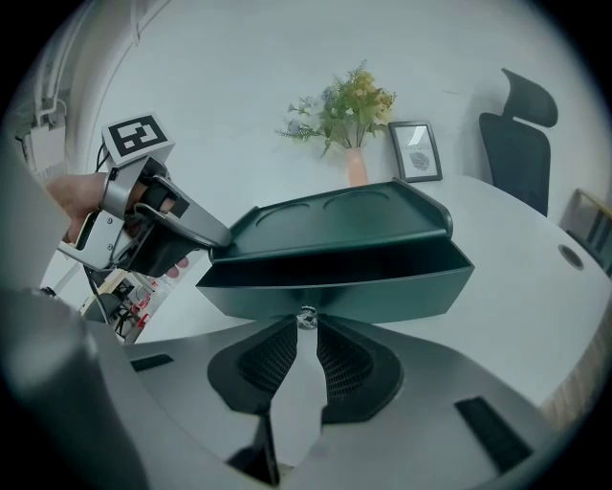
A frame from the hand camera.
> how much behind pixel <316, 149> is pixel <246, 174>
0.08 metres
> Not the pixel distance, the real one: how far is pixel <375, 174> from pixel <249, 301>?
0.51 metres
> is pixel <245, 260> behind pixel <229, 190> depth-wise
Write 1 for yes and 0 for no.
0
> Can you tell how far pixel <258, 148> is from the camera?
0.45 metres
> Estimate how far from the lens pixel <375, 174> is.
0.44 metres
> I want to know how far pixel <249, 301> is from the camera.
0.13 metres
